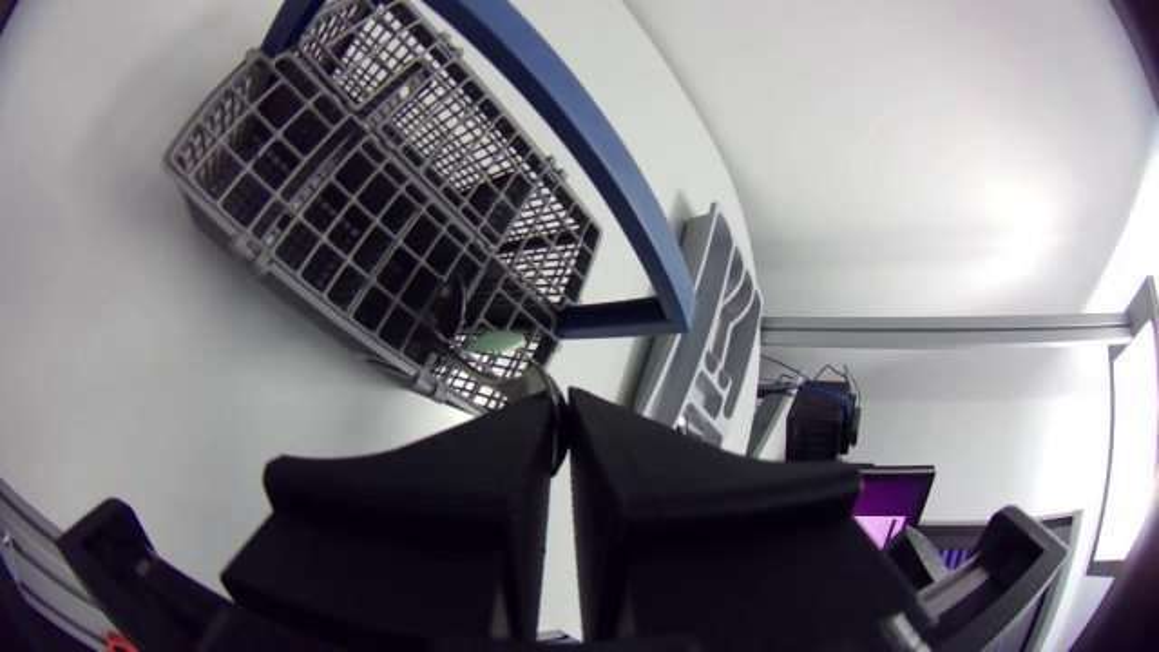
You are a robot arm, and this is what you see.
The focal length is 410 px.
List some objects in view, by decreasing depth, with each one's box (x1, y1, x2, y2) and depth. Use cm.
- green utensil: [464, 331, 525, 353], 19.2 cm
- blue frame: [263, 0, 695, 339], 9.1 cm

